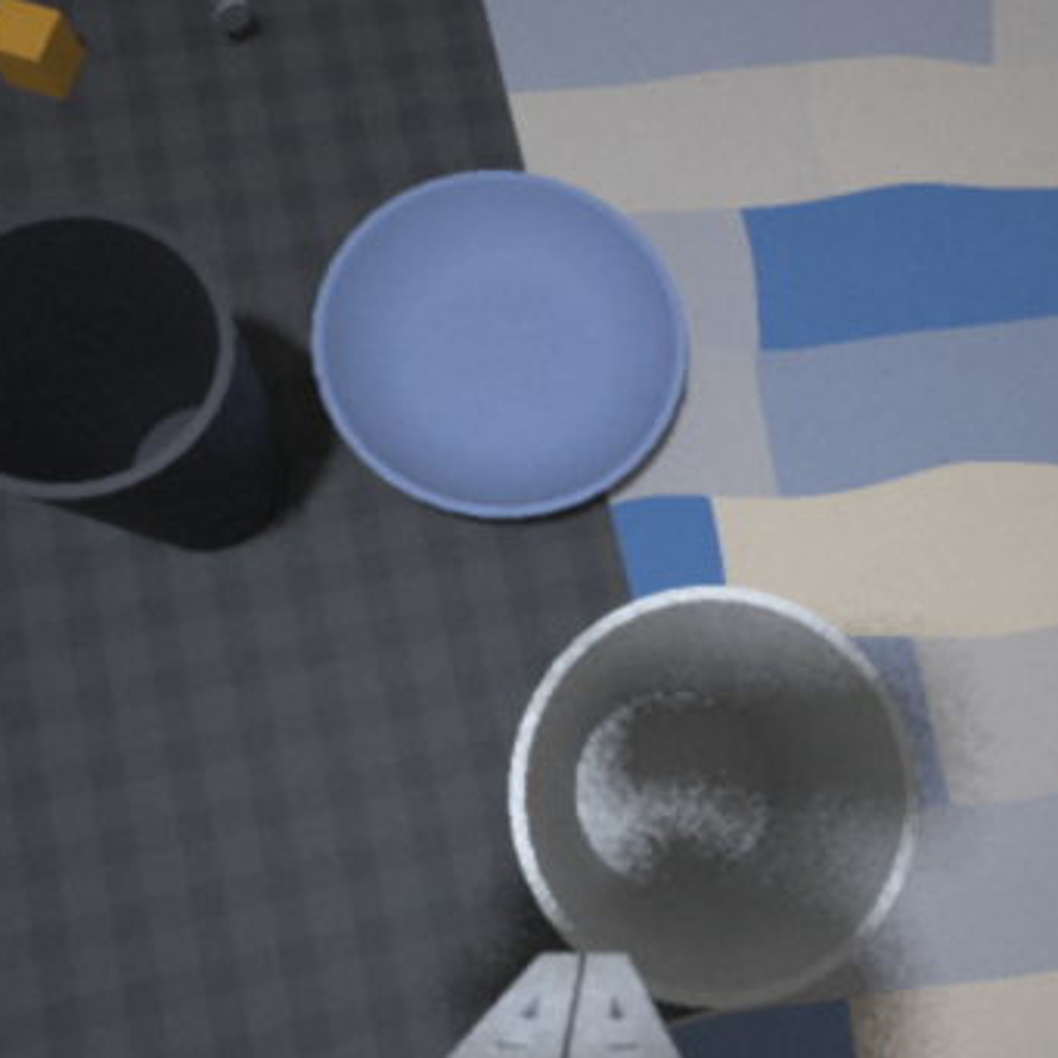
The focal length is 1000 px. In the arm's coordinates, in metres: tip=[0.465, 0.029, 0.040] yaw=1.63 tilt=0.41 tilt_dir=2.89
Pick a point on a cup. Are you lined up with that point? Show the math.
Cup: at (715, 795)
Going straight down, the gripper lands at: (563, 904)
Error right in the image ≈ 0.045 m
Error up in the image ≈ 0.022 m
Image right, in the arm's axes = (cos(yaw), sin(yaw)) = (cos(1.63), sin(1.63)) = (-0.059, 0.998)
Image up, in the arm's axes = (-sin(yaw), cos(yaw)) = (-0.998, -0.059)
Move = error right · image right + error up · image up = 0.045 · (-0.059, 0.998) + 0.022 · (-0.998, -0.059) = (-0.025, 0.044) m
Goal = tip + move = (0.465, 0.029) + (-0.025, 0.044) = (0.440, 0.073) m
Length of the move = √((-0.025)² + 0.044²) = 0.051 m
Lined up (within 0.02 m)? 0.051 ≥ 0.02, so no
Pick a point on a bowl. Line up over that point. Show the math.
Bowl: at (497, 342)
Going straight down, the gripper lands at: (563, 904)
Error right in the image ≈ -0.023 m
Error up in the image ≈ 0.163 m
Image right, in the arm's axes = (cos(yaw), sin(yaw)) = (cos(1.63), sin(1.63)) = (-0.059, 0.998)
Image up, in the arm's axes = (-sin(yaw), cos(yaw)) = (-0.998, -0.059)
Move = error right · image right + error up · image up = -0.023 · (-0.059, 0.998) + 0.163 · (-0.998, -0.059) = (-0.161, -0.033) m
Goal = tip + move = (0.465, 0.029) + (-0.161, -0.033) = (0.304, -0.004) m
Length of the move = √((-0.161)² + (-0.033)²) = 0.164 m
Lined up already (within 0.02 m)? 0.164 ≥ 0.02, so no
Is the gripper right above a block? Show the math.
Block: at (32, 48)
Going straight down, the gripper lands at: (563, 904)
Error right in the image ≈ -0.165 m
Error up in the image ≈ 0.245 m
Image right, in the arm's axes = (cos(yaw), sin(yaw)) = (cos(1.63), sin(1.63)) = (-0.059, 0.998)
Image up, in the arm's axes = (-sin(yaw), cos(yaw)) = (-0.998, -0.059)
Move = error right · image right + error up · image up = -0.165 · (-0.059, 0.998) + 0.245 · (-0.998, -0.059) = (-0.235, -0.179) m
Goal = tip + move = (0.465, 0.029) + (-0.235, -0.179) = (0.230, -0.150) m
Length of the move = √((-0.235)² + (-0.179)²) = 0.295 m
Lined up (within 0.02 m)? 0.295 ≥ 0.02, so no
